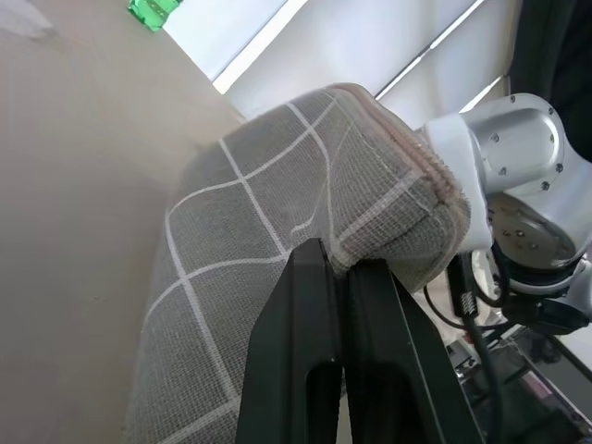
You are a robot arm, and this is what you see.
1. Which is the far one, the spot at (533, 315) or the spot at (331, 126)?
The spot at (533, 315)
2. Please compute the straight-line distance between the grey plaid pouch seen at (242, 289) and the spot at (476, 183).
0.111m
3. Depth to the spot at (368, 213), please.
0.075m
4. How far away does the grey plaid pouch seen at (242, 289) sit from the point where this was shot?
0.111m
